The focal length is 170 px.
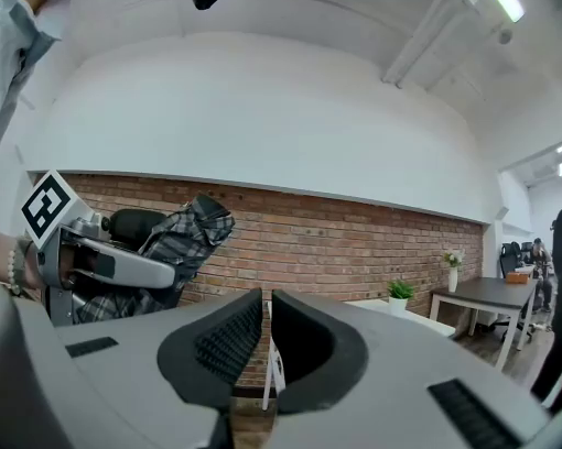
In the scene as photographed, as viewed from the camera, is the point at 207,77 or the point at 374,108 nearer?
the point at 207,77

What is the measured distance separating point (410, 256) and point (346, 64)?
6.440ft

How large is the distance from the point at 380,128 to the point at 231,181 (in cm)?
131.5

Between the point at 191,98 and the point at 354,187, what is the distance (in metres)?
1.382

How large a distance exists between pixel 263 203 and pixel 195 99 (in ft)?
3.135

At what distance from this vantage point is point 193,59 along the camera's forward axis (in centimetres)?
93.3

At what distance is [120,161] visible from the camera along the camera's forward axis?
2.794 feet

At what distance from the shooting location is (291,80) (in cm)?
107.9

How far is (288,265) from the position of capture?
3.758 feet

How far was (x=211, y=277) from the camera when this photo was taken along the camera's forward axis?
106.3 centimetres

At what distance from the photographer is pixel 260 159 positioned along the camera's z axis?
1008mm

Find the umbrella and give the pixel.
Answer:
[175, 236]

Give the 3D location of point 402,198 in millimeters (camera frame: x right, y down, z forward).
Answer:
(966, -183, 1167)

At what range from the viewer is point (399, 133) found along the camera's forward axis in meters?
1.227

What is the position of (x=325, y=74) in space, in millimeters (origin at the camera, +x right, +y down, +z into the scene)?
(440, -1339, 1146)

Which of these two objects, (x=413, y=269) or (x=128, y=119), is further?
(x=413, y=269)

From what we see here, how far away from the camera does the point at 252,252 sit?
3.645 ft
